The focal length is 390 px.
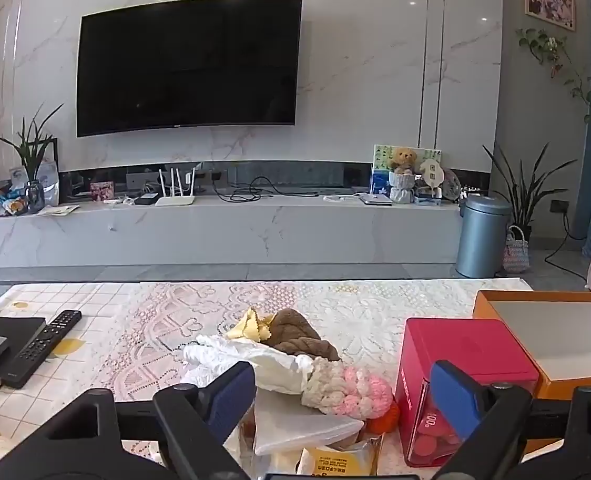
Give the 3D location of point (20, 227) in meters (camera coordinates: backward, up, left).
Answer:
(-1.827, 0.108, 1.575)

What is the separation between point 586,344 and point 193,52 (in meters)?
1.96

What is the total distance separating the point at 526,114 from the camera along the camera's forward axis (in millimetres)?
2006

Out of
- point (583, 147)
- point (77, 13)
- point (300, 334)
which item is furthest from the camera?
point (583, 147)

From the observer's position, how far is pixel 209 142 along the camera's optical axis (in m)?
2.01

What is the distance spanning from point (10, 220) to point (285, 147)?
5.385ft

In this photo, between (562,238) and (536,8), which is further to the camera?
(562,238)

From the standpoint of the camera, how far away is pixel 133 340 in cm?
56.5

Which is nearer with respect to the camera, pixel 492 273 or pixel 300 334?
pixel 300 334

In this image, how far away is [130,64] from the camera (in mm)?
1756

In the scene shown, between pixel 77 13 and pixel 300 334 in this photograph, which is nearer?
pixel 300 334

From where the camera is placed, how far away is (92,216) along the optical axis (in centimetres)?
183.8

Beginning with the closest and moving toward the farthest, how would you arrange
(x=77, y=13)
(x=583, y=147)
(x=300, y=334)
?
(x=300, y=334) < (x=77, y=13) < (x=583, y=147)

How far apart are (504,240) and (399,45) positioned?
1.17m

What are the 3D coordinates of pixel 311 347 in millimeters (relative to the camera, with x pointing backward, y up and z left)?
(-461, -129, -17)

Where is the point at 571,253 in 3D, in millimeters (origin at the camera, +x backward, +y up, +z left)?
(-2161, -55, -1839)

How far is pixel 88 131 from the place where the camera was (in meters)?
1.85

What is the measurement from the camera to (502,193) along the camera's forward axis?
212.5 centimetres

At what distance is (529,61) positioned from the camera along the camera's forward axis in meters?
1.90

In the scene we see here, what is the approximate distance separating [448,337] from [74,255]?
2046 mm

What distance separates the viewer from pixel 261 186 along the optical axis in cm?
210.6

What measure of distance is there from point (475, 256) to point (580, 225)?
1.18m

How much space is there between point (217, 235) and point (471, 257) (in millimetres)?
1256
